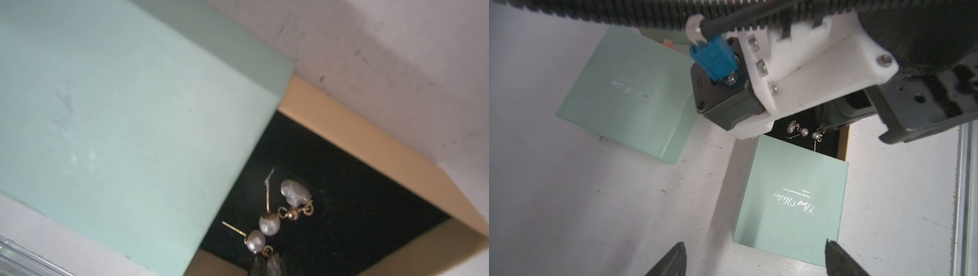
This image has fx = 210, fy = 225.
From the wrist camera view, how far is the mint sleeve located at 89,109 from the fingertips (mm)? 85
